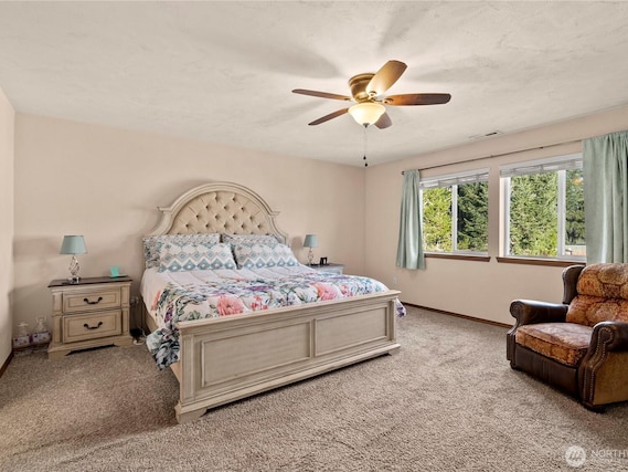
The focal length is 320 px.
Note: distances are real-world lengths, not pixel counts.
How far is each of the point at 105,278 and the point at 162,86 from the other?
2.18 m

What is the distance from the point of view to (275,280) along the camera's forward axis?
3.09 meters

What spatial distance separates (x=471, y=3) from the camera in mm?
1747

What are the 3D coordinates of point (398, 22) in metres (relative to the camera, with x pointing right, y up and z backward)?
(0.50, 1.24, -1.88)

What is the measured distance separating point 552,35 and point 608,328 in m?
1.95

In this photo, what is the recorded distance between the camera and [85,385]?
2.57 m

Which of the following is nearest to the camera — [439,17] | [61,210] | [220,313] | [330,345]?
[439,17]

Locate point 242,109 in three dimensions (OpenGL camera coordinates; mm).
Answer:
(-732, 1284, -3290)

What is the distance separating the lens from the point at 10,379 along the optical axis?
2.64 m

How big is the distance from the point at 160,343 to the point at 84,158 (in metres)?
2.68

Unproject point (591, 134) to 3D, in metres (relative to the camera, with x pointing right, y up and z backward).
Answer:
(2.96, 1.08, -3.45)

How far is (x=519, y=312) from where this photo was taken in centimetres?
292

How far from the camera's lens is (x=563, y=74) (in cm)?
254

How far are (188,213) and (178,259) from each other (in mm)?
811

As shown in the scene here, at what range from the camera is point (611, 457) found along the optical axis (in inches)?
70.0

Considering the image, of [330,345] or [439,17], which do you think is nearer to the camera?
[439,17]

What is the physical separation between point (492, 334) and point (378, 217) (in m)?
2.72

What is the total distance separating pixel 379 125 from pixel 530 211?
2540 mm

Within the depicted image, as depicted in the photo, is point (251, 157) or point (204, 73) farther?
point (251, 157)

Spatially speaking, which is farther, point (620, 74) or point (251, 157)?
point (251, 157)

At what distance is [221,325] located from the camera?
224 cm

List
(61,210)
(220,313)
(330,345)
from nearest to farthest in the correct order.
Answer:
(220,313)
(330,345)
(61,210)

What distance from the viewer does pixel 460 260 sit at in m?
4.66
